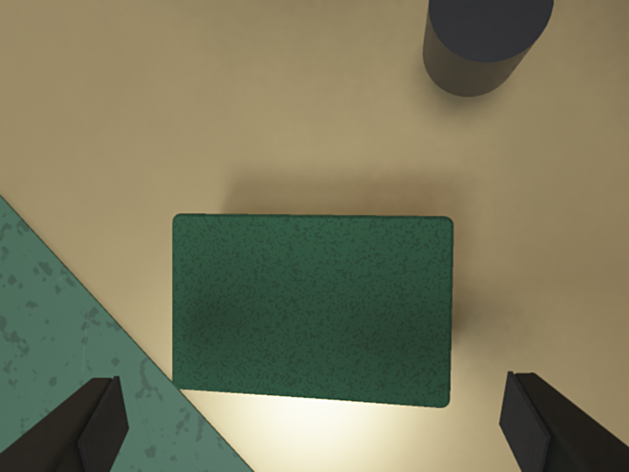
Operator: Up or down from the gripper's aim in the wrist cam: how far to the sponge @ (314, 306)? Measure in centimeters. Number only. Count down as positive.
Robot: -0.8
Operator: In the wrist camera, up or down from the end effector centerline, how far is the cylinder @ (480, 41)? Measure in centimeters. Number only. Use signs: + is down.
Robot: -8.2
Operator: Which one is closer to the fingertips here, the surface at (375, 337) or the surface at (286, 191)?
Robot: surface at (375, 337)
Operator: The surface at (241, 406) is the target. How far do I shift sideways and vertically to align? Measure in centimeters. Number only. Positive means left and down.
Robot: [+2.8, +5.4]
Operator: Which way to the cylinder @ (480, 41) from the tool tip, left or right?
Robot: right
